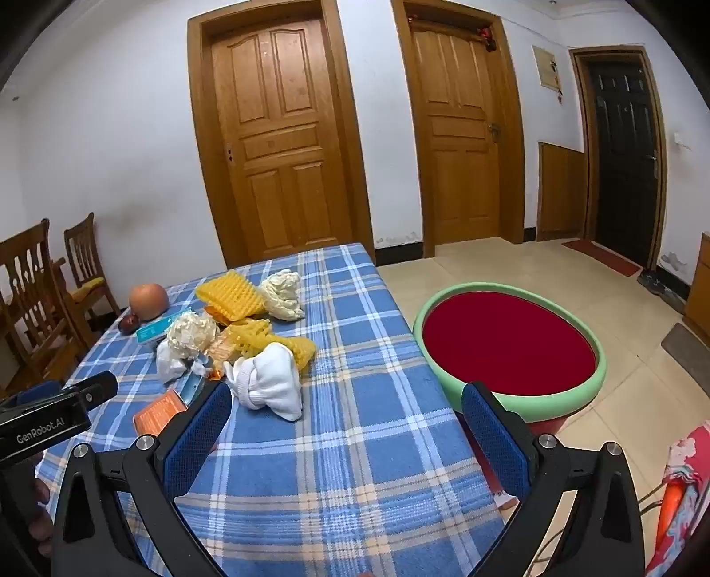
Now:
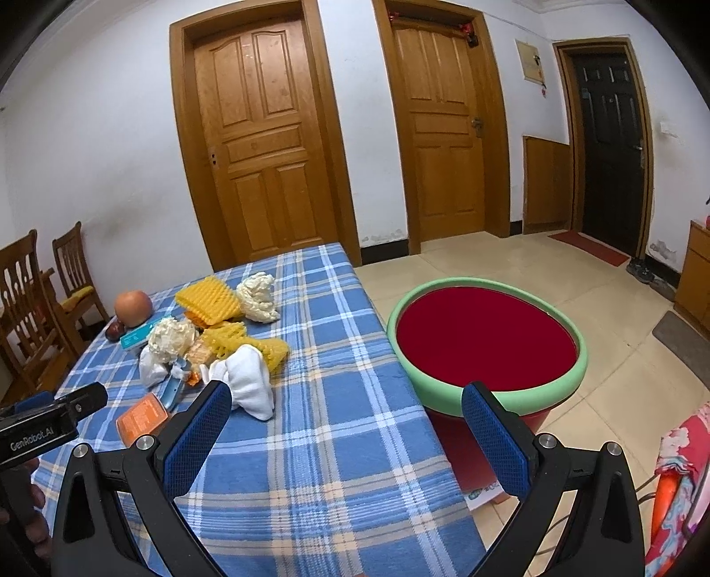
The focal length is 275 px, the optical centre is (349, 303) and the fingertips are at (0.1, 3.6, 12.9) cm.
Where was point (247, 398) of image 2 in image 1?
[276, 398]
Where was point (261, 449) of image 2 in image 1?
[289, 451]
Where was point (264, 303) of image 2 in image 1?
[289, 301]
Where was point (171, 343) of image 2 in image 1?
[192, 338]
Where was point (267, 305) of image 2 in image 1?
[292, 303]
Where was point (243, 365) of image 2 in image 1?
[273, 363]
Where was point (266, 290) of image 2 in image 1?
[291, 288]
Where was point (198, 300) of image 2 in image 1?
[220, 295]
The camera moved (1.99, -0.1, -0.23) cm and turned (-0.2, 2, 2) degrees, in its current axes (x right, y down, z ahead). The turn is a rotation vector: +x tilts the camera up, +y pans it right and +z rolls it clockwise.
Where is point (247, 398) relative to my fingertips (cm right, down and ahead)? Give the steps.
Match in image 1: (276, 398)
Lens distortion: too large to triangulate
Depth ≈ 19.6 cm
Right of the camera ≈ -7.9 cm
Down from the camera ≈ 7.5 cm
From the fingertips = (right, down, depth) - fingertips = (-7.9, 7.5, 19.6) - (0.1, 3.6, 12.9) = (-8.0, 3.9, 6.7) cm
Is that point where the fingertips would close? no
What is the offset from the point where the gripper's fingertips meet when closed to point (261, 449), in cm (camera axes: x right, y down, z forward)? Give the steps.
Match in image 1: (289, 451)
Lens distortion: too large to triangulate
Depth ≈ 17.8 cm
Right of the camera ≈ -6.6 cm
Down from the camera ≈ 11.0 cm
From the fingertips = (right, down, depth) - fingertips = (-6.6, 11.0, 17.8) - (0.1, 3.6, 12.9) = (-6.7, 7.4, 4.9) cm
Is that point where the fingertips would close? no
